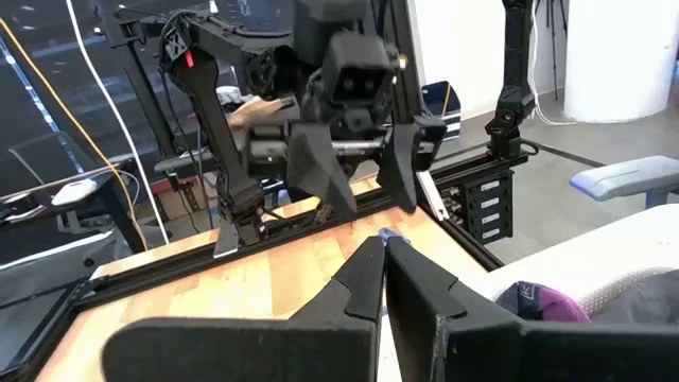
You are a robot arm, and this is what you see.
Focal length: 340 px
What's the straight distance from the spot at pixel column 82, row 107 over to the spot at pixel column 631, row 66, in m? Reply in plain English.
The vector from the spot at pixel column 82, row 107 to the spot at pixel column 631, row 66 has a length of 4.25 m.
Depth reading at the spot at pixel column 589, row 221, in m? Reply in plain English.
The camera sees the spot at pixel column 589, row 221 at a depth of 1.86 m.
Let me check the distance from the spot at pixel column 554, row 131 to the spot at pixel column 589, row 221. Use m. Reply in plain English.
The straight-line distance between the spot at pixel column 554, row 131 and the spot at pixel column 589, row 221 is 1.41 m.
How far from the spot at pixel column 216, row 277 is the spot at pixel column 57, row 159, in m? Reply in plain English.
The real-world distance between the spot at pixel column 57, row 159 and the spot at pixel column 216, row 277 is approximately 2.81 m.
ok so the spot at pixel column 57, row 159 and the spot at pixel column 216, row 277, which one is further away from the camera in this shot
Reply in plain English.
Between the spot at pixel column 57, row 159 and the spot at pixel column 216, row 277, the more distant from the lens is the spot at pixel column 57, row 159.
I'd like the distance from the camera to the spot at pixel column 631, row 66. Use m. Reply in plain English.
In this image, the depth of the spot at pixel column 631, row 66 is roughly 2.62 m.
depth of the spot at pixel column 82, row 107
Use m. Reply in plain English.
The range from the camera to the spot at pixel column 82, row 107 is 2.62 m.
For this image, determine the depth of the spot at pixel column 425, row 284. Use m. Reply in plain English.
The distance from the camera to the spot at pixel column 425, row 284 is 0.07 m.
